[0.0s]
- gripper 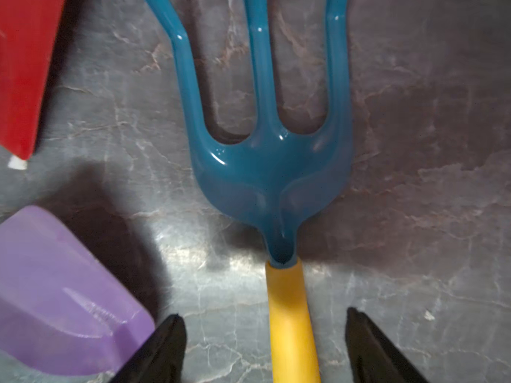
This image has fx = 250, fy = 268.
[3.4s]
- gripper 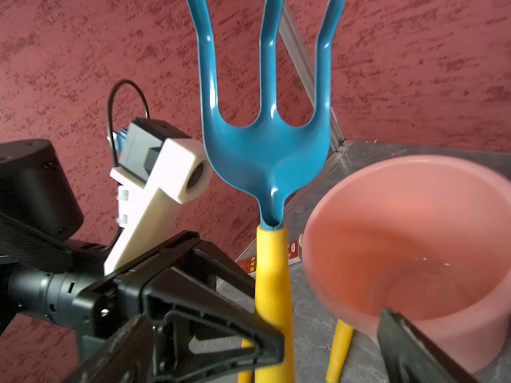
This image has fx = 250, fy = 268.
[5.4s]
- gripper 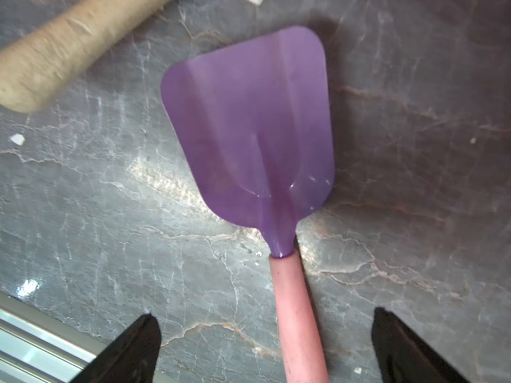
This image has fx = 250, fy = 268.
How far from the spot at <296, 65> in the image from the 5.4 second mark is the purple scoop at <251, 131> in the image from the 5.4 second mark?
3.5 cm

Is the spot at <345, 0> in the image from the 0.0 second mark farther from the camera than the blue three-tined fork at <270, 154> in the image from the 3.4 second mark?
Nope

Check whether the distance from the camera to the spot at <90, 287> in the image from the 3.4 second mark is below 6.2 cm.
Nope

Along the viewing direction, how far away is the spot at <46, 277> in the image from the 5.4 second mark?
18.0 cm

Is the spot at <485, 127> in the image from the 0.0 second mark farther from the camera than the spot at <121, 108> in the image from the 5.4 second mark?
Nope

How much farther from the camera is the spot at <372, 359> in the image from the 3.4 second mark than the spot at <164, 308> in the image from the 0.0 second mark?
21.5 cm

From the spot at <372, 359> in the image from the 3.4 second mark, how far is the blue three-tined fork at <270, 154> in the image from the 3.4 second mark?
35.6 cm

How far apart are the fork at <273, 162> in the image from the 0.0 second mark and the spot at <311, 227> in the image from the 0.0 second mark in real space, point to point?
3.7 cm

